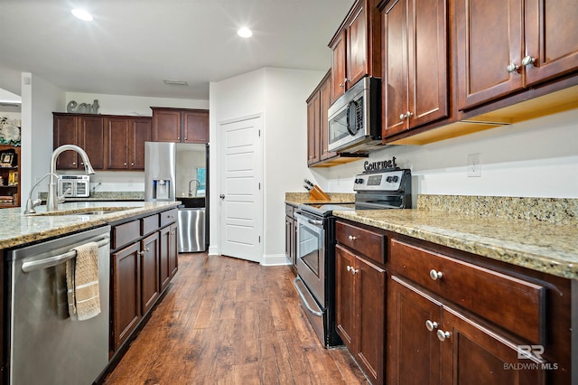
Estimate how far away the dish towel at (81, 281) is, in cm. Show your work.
Edges: (81, 245), (84, 320)
Real span ≈ 31.6 cm
Span in pixels = √((84 − 81)² + (320 − 245)²) = 75 px
Focal length ≈ 280 px
Depth = focal length × real span ÷ span in pixels = 280 × 31.6 ÷ 75 = 118.0 cm
